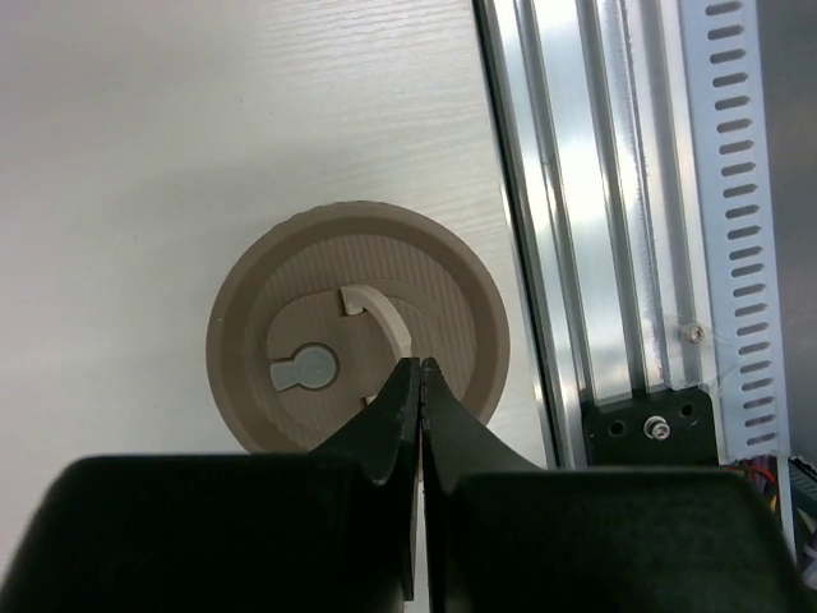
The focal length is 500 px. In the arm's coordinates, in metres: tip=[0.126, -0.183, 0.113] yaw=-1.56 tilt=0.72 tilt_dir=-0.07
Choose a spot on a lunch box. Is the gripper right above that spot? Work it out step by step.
Lunch box: pixel (359, 326)
Going straight down, the gripper lands at: (412, 342)
Gap right in the picture ≈ -0.020 m
Gap up in the picture ≈ 0.006 m
Picture right, in the arm's axes = (cos(yaw), sin(yaw)) = (cos(-1.56), sin(-1.56)) = (0.011, -1.000)
Picture up, in the arm's axes = (-sin(yaw), cos(yaw)) = (1.000, 0.011)
Move = gap right × picture right + gap up × picture up = -0.020 × (0.011, -1.000) + 0.006 × (1.000, 0.011) = (0.006, 0.020) m
New position = tip + move = (0.126, -0.183) + (0.006, 0.020) = (0.132, -0.163) m
Distance to move = √(0.006² + 0.020²) = 0.021 m
Lined up (within 0.02 m)? 0.021 ≥ 0.02, so no
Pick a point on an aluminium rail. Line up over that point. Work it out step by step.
Aluminium rail: pixel (600, 256)
Going straight down, the gripper lands at: (412, 342)
Gap right in the picture ≈ 0.100 m
Gap up in the picture ≈ 0.027 m
Picture right, in the arm's axes = (cos(yaw), sin(yaw)) = (cos(-1.56), sin(-1.56)) = (0.011, -1.000)
Picture up, in the arm's axes = (-sin(yaw), cos(yaw)) = (1.000, 0.011)
Move = gap right × picture right + gap up × picture up = 0.100 × (0.011, -1.000) + 0.027 × (1.000, 0.011) = (0.028, -0.100) m
New position = tip + move = (0.126, -0.183) + (0.028, -0.100) = (0.154, -0.283) m
Distance to move = √(0.028² + (-0.100)²) = 0.104 m
Lined up before the move (within 0.02 m)? 0.104 ≥ 0.02, so no
